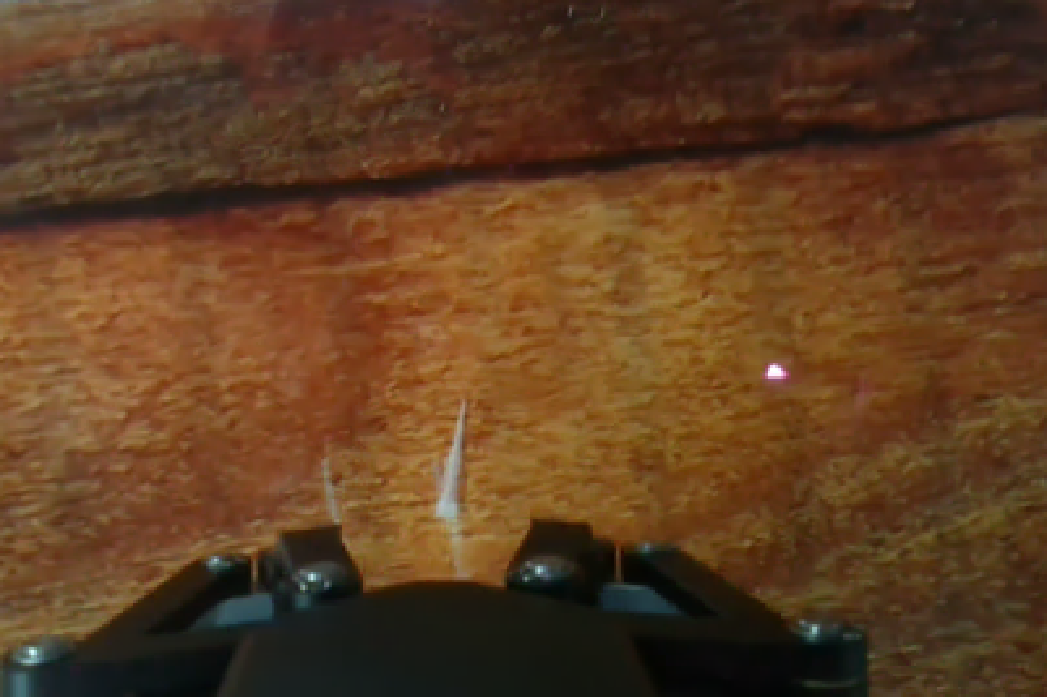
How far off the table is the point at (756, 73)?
Its height is 0.0 centimetres.
